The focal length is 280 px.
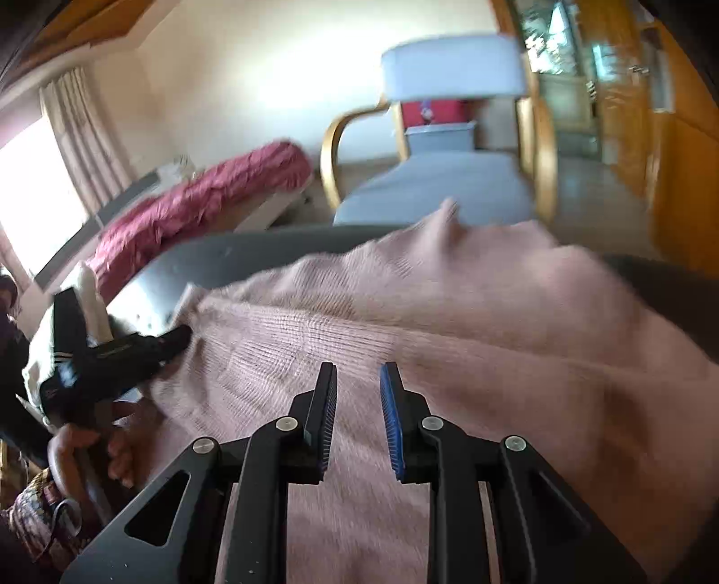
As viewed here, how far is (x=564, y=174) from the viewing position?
142.4 centimetres

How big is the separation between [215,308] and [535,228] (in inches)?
12.47

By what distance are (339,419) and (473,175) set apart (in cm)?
62.0

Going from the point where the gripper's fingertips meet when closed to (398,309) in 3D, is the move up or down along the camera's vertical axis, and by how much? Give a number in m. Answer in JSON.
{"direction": "up", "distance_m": 0.031}

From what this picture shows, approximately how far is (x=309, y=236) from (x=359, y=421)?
268 mm

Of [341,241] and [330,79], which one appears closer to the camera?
[341,241]

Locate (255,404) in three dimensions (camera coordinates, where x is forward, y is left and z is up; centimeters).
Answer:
(16.2, 6.4, -6.7)

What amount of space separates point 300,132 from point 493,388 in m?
2.71

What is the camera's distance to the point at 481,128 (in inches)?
68.93

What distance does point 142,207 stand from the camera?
188.5 centimetres

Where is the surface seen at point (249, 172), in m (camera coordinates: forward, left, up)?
(1.318, 0.570, 0.697)

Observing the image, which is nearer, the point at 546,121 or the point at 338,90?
the point at 546,121

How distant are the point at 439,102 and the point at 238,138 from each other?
208.4cm

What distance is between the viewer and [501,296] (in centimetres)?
17.8

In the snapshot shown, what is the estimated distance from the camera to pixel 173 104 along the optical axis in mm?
2111

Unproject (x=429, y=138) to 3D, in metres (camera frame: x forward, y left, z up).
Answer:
(1.600, -0.510, 1.104)

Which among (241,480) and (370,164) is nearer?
(241,480)

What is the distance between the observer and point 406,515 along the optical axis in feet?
0.31

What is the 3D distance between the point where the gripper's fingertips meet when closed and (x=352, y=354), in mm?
32

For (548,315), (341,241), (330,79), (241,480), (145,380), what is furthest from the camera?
(330,79)

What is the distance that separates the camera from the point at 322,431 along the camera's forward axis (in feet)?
0.25

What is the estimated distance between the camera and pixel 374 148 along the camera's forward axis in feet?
7.08

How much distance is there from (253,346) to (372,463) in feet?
0.41

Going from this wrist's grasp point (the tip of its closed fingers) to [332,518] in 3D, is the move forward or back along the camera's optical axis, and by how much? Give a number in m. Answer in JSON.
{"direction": "back", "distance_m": 0.028}

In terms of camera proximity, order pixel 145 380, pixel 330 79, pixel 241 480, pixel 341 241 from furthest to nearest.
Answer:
pixel 330 79 > pixel 341 241 > pixel 145 380 > pixel 241 480

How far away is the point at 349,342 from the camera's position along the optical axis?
0.16 m

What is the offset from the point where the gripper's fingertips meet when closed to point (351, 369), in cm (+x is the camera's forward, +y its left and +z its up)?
(2.7, 0.3, -0.3)
